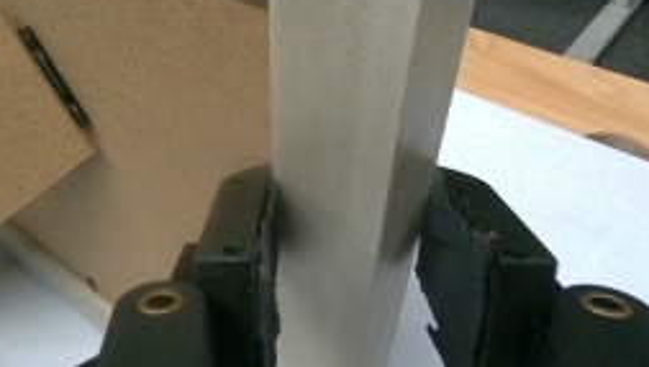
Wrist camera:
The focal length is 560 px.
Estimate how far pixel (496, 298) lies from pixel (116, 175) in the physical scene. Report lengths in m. about 0.131 m
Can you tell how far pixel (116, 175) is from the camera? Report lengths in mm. about 171 mm
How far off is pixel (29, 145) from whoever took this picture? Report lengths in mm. about 166 mm
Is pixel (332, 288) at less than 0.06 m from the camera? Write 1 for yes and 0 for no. 0
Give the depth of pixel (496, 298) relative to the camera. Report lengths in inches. about 3.0 in
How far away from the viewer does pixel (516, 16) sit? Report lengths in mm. about 1570 mm
